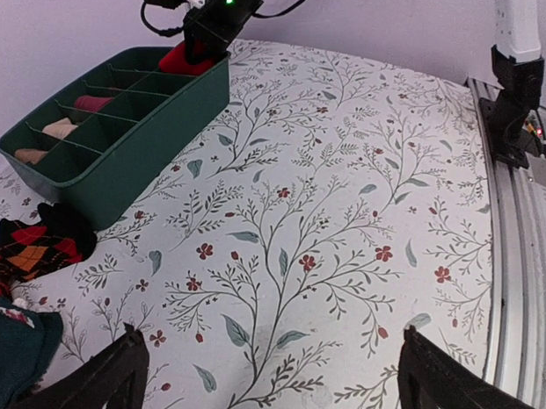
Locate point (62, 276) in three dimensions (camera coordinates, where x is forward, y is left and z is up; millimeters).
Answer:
(253, 218, -76)

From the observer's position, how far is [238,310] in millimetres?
236

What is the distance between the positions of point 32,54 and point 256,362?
0.602 meters

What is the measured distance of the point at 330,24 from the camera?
61.3 centimetres

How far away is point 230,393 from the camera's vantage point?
0.191 meters

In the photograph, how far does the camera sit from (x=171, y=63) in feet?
1.299

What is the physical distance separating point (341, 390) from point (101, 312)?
0.214 m

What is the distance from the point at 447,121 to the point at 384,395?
413mm

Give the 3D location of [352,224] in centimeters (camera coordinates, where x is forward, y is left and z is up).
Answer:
(29.0, -7.9, -2.0)

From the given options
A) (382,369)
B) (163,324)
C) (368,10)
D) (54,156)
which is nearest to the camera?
(382,369)

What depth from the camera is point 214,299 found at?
24.2cm

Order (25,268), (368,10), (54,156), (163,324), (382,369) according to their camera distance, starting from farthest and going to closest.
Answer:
(368,10)
(54,156)
(25,268)
(163,324)
(382,369)

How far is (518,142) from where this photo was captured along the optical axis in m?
0.369

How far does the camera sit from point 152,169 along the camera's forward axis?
330mm

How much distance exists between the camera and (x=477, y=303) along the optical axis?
0.224 meters

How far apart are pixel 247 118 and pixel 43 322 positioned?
0.358m

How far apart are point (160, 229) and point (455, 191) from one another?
1.110ft

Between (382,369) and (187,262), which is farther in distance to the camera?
(187,262)

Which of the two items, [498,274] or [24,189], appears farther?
[24,189]

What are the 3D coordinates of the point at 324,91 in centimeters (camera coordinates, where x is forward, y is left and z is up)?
(47.0, -8.6, 18.7)

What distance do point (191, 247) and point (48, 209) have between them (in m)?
0.157

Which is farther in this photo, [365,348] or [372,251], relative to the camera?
[372,251]

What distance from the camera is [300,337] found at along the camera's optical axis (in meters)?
0.219
